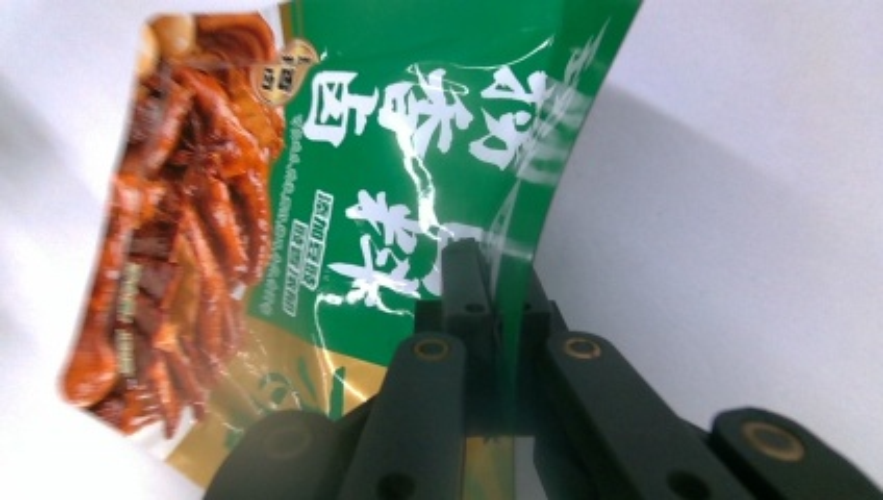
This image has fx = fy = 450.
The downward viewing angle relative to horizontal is 71 degrees.
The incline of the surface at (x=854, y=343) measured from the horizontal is 0 degrees.
